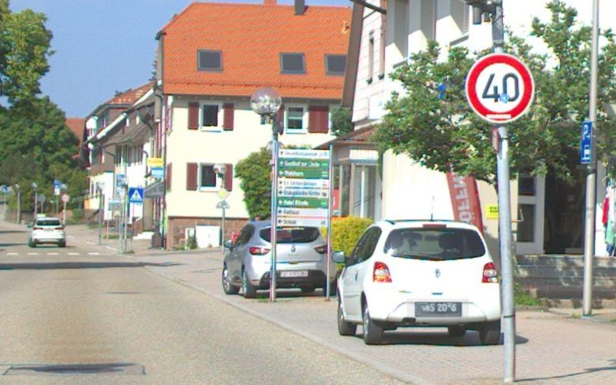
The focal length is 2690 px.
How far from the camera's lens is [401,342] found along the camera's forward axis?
103 ft

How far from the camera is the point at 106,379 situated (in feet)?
82.3

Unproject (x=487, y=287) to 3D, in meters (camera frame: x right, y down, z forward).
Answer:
(2.09, 1.10, 31.25)

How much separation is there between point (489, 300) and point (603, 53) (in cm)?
1131

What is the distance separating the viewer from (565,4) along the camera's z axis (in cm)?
4679

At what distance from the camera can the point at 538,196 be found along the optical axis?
46.8 meters

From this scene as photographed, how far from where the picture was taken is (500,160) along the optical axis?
41.2 meters

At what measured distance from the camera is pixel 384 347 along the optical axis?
99.3 ft

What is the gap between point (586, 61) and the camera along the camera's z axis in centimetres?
4181

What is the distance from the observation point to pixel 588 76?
4189 centimetres

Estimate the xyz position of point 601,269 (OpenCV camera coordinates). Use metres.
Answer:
(5.11, 1.32, 46.82)

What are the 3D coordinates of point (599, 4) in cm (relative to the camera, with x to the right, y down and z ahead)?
(511, -329, 4716)

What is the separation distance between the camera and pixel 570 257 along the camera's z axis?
47.1 meters
